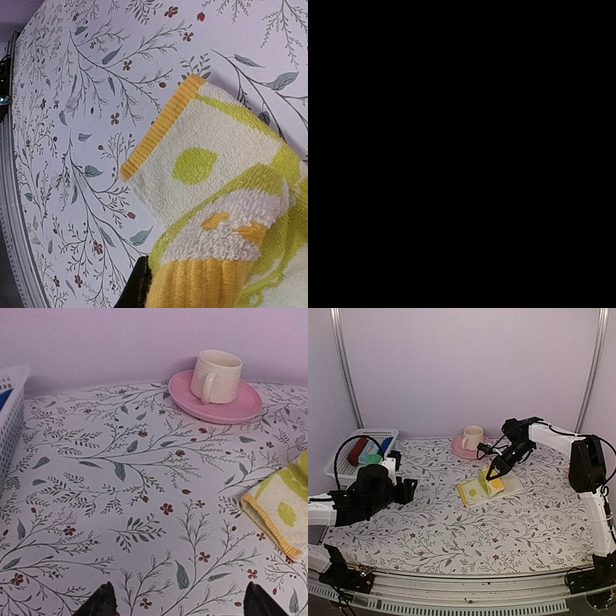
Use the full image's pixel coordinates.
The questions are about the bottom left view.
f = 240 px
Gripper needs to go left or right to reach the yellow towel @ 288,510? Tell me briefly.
Hmm, right.
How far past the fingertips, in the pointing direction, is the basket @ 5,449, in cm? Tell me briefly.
Estimated 21.0 centimeters.
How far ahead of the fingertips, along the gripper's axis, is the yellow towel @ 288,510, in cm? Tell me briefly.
20.8 centimeters ahead.
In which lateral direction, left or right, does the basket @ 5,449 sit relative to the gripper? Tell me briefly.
Looks like left.
